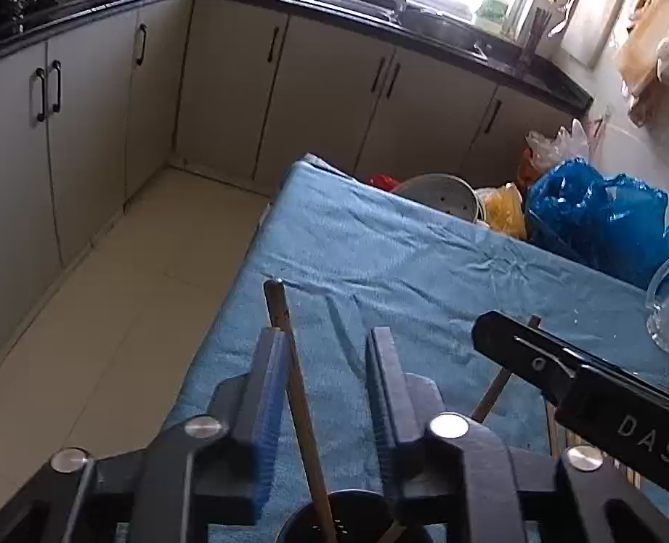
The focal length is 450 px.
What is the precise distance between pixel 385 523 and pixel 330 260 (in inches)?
12.42

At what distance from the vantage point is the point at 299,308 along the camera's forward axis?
1.390 feet

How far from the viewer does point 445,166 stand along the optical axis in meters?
1.549

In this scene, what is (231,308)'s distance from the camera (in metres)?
0.397

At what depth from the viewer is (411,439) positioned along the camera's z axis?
0.263ft

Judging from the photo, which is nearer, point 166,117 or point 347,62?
point 347,62

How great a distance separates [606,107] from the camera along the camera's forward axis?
46.46 inches

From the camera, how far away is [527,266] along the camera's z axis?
599 mm

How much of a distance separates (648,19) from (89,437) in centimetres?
179.9

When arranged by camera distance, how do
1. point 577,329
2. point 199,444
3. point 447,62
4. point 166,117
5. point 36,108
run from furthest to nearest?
point 166,117 > point 447,62 > point 36,108 > point 577,329 > point 199,444

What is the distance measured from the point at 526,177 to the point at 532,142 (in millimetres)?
114

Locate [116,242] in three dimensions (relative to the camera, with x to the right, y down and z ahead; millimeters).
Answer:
(-719, -82, 1349)

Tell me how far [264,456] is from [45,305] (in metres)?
1.295

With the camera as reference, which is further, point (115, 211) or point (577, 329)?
point (115, 211)

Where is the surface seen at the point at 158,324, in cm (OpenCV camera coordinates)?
(-49.2, 15.8, 118.4)

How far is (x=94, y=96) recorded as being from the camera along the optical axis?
3.189 feet

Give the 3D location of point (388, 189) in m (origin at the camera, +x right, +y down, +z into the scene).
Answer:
(0.125, -0.185, 1.002)

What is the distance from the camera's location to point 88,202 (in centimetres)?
116.3

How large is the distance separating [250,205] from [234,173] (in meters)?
0.165

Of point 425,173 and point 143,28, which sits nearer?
point 143,28

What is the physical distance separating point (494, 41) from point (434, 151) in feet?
2.210

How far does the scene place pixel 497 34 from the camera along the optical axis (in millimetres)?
1689

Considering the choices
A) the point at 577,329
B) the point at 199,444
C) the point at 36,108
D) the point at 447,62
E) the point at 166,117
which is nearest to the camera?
the point at 199,444
